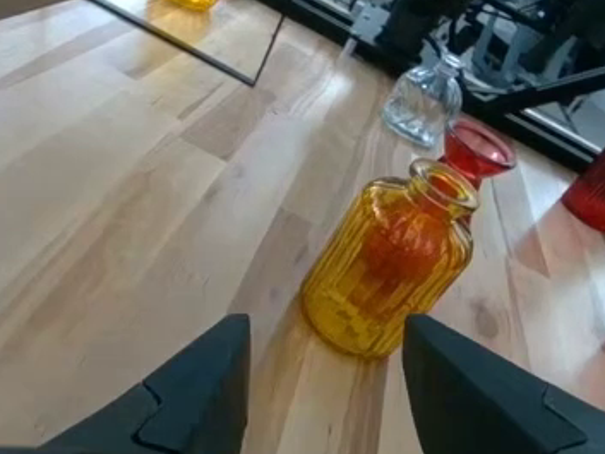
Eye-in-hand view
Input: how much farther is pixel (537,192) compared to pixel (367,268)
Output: Pixel (537,192) is 34.0 cm farther back.
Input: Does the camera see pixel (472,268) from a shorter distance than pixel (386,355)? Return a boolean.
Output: false
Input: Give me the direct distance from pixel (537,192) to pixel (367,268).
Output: Approximately 40.8 cm.
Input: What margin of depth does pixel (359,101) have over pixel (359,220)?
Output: Roughly 30.9 cm farther from the camera.
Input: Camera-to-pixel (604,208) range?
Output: It's roughly 57.7 cm from the lens.
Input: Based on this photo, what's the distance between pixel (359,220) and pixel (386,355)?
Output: The distance is about 7.4 cm.
